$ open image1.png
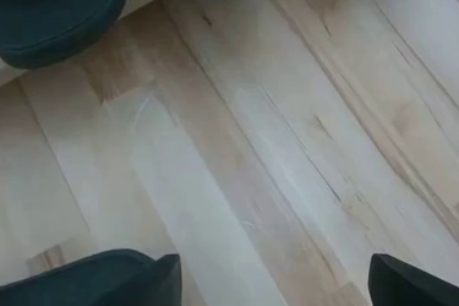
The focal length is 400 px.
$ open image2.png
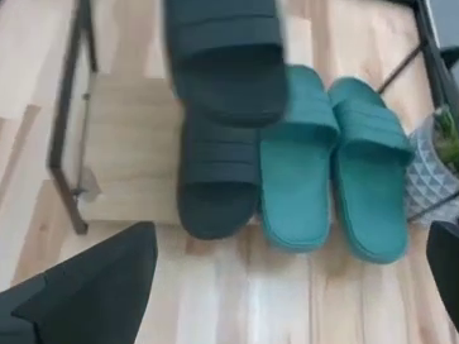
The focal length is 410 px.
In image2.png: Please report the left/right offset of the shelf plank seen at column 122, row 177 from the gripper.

left by 16.2 cm

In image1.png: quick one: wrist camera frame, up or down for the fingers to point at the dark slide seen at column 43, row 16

up

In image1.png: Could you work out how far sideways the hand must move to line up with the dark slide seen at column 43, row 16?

left by 12.0 cm

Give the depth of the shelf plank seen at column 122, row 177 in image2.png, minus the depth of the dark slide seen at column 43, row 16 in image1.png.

24.8 cm

